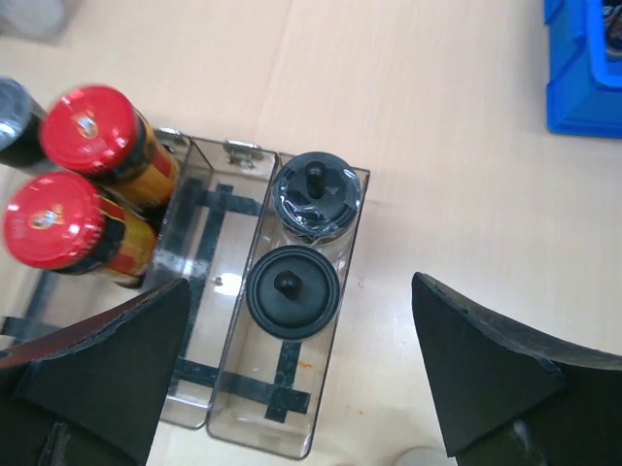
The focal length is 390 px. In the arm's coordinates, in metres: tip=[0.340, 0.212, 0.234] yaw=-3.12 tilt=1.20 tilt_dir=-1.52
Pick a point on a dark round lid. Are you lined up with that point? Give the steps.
Dark round lid: at (293, 285)
Going straight down, the gripper lands at: (315, 315)
Offset right in the image ≈ -0.011 m
Offset up in the image ≈ 0.013 m
Image right, in the arm's axes = (cos(yaw), sin(yaw)) = (cos(-3.12), sin(-3.12)) = (-1.000, -0.022)
Image up, in the arm's axes = (-sin(yaw), cos(yaw)) = (0.022, -1.000)
Move = offset right × image right + offset up × image up = -0.011 × (-1.000, -0.022) + 0.013 × (0.022, -1.000) = (0.011, -0.013) m
Target = tip + move = (0.340, 0.212) + (0.011, -0.013) = (0.351, 0.199) m
Distance to move = √(0.011² + (-0.013)²) = 0.017 m
Lined up (within 0.02 m)? 0.017 < 0.02, so yes
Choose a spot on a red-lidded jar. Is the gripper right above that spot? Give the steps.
Red-lidded jar: at (65, 227)
Going straight down, the gripper lands at: (315, 315)
Offset right in the image ≈ -0.156 m
Offset up in the image ≈ 0.053 m
Image right, in the arm's axes = (cos(yaw), sin(yaw)) = (cos(-3.12), sin(-3.12)) = (-1.000, -0.022)
Image up, in the arm's axes = (-sin(yaw), cos(yaw)) = (0.022, -1.000)
Move = offset right × image right + offset up × image up = -0.156 × (-1.000, -0.022) + 0.053 × (0.022, -1.000) = (0.157, -0.050) m
Target = tip + move = (0.340, 0.212) + (0.157, -0.050) = (0.497, 0.162) m
Distance to move = √(0.157² + (-0.050)²) = 0.165 m
Lined up (within 0.02 m)? 0.165 ≥ 0.02, so no
